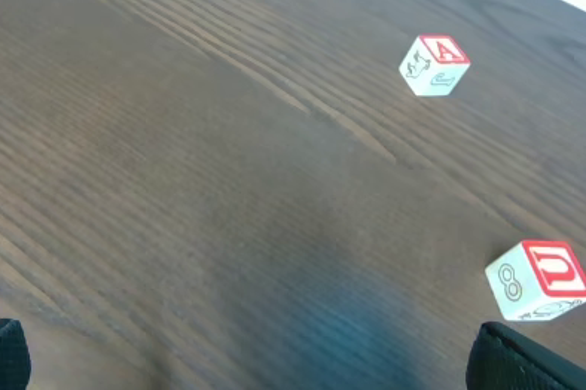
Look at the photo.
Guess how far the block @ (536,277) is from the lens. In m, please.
0.231 m.

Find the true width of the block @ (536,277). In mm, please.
43 mm.

